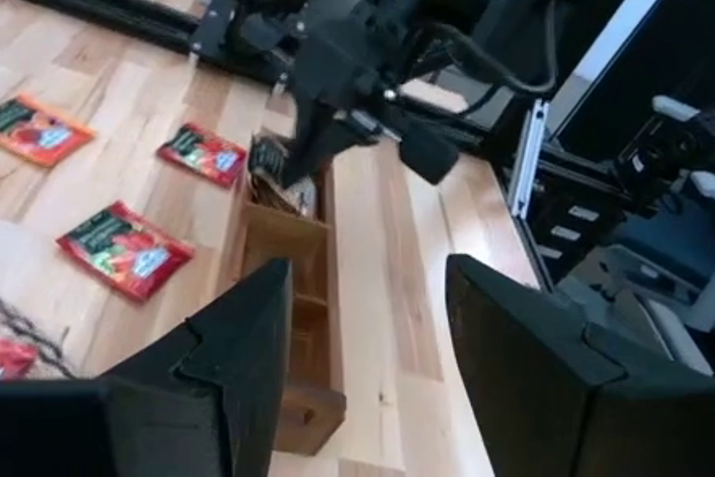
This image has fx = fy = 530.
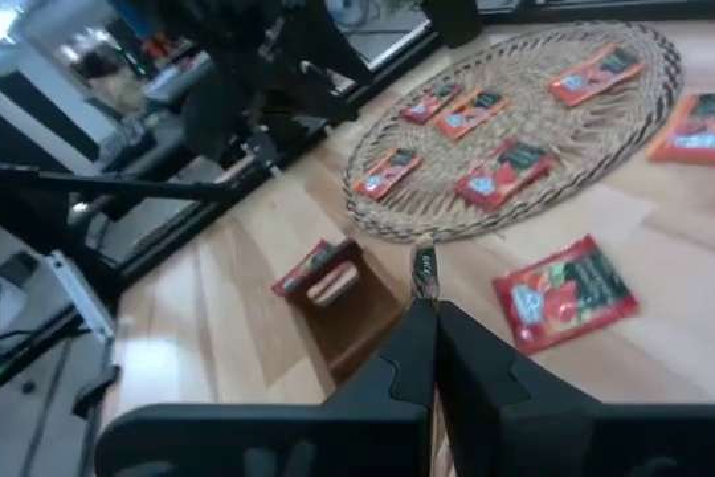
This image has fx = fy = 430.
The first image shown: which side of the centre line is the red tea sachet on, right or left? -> left
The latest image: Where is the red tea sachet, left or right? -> right
